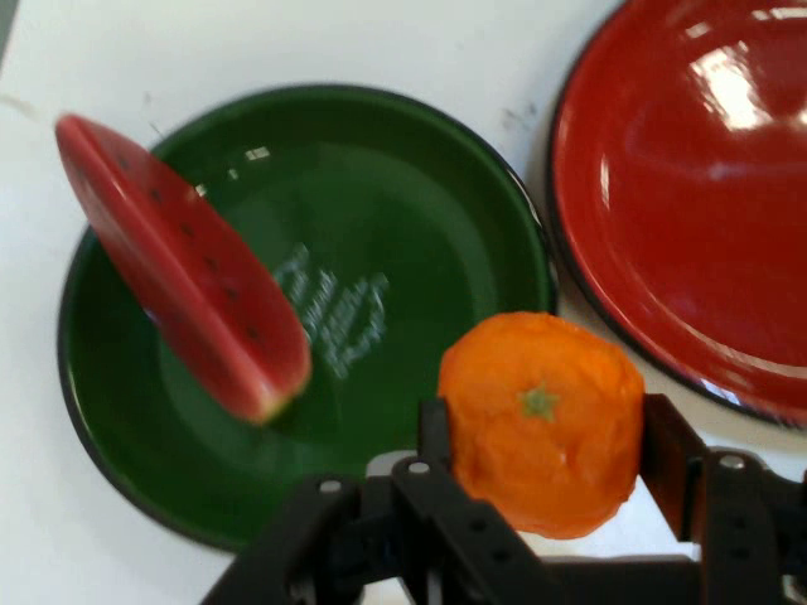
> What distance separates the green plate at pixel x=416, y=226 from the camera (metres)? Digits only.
0.367
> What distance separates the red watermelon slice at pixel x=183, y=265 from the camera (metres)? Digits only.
0.293
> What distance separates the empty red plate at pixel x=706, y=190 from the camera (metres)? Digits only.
0.355
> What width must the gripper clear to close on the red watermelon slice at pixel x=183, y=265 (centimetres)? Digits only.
5.3
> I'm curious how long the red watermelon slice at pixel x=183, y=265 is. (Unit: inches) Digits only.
5.8
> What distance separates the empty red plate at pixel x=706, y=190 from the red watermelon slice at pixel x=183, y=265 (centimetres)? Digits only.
23.5
